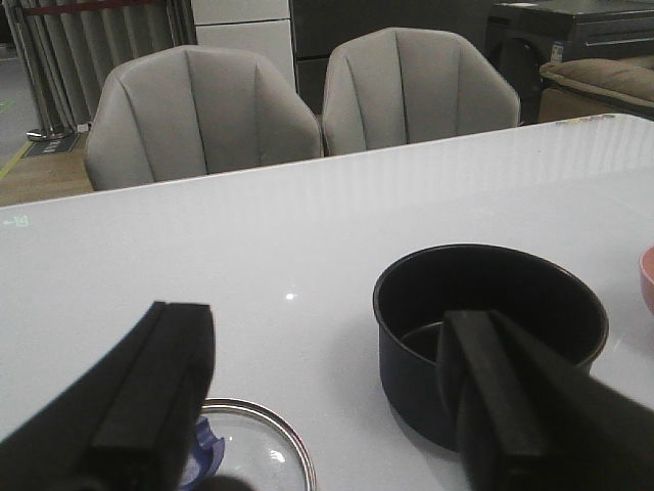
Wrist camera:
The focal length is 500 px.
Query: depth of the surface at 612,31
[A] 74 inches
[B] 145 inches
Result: A
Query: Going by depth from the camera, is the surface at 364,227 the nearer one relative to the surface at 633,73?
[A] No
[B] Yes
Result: B
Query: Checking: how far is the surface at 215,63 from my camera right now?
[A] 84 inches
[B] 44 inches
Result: B
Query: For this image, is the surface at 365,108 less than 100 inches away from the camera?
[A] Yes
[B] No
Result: A
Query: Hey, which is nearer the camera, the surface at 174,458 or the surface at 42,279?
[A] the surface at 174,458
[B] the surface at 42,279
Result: A
